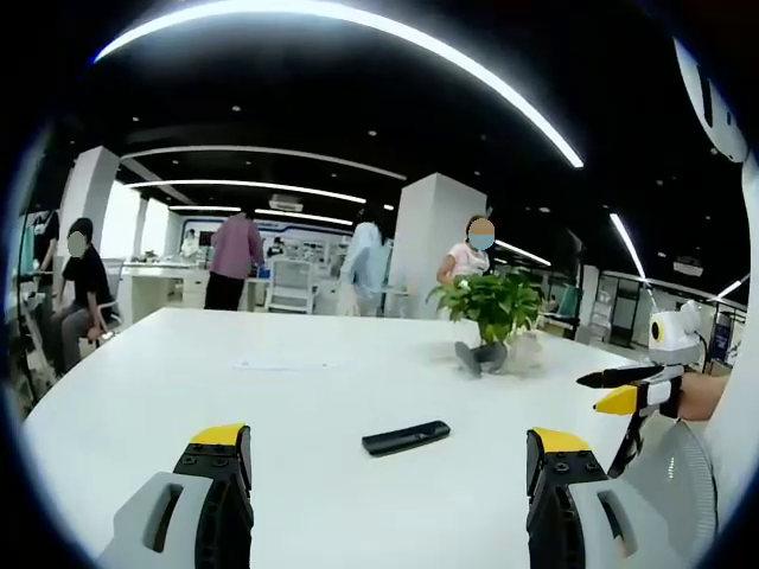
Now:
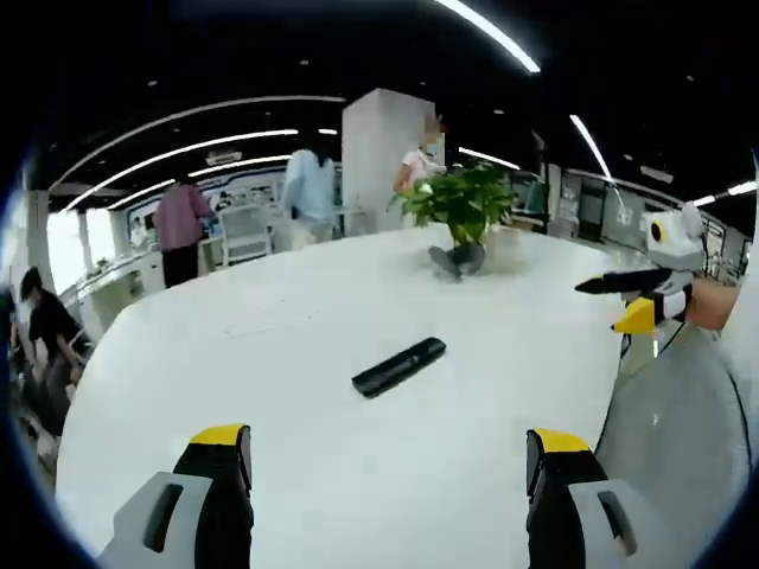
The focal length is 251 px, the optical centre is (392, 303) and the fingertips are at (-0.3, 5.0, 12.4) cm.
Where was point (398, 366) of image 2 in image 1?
[405, 437]
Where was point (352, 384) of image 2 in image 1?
[362, 442]
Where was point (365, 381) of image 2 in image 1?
[374, 442]
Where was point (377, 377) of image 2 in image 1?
[385, 442]
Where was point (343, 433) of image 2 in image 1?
[342, 477]
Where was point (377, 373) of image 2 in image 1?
[386, 439]
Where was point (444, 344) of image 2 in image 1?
[449, 428]
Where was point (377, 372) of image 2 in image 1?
[386, 438]
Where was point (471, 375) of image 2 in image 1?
[467, 458]
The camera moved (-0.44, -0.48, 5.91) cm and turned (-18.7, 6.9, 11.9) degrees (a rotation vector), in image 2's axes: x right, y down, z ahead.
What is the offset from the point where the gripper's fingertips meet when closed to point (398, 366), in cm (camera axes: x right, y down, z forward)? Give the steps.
Same point in image 1: (405, 437)
Lens distortion: too large to triangulate
Depth ≈ 33.0 cm
Right of the camera = (x - centre x) × depth / focal length = (398 - 392) × 33.0 / 251 = 0.8 cm
Down from the camera = (y - centre y) × depth / focal length = (366 - 303) × 33.0 / 251 = 8.3 cm
Offset = (right, down, depth) - fingertips = (0.8, 8.3, 33.0) - (-0.3, 5.0, 12.4) = (1.1, 3.3, 20.6) cm
Between the fingers? no
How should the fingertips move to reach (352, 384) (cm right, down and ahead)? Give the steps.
Same point in image 1: (362, 442)
Lens distortion: too large to triangulate
Depth ≈ 31.0 cm
Right of the camera ≈ -5.1 cm
Down from the camera ≈ 10.5 cm
Offset = (right, down, depth) - fingertips = (-5.1, 10.5, 31.0) - (-0.3, 5.0, 12.4) = (-4.8, 5.5, 18.6) cm
Between the fingers? no
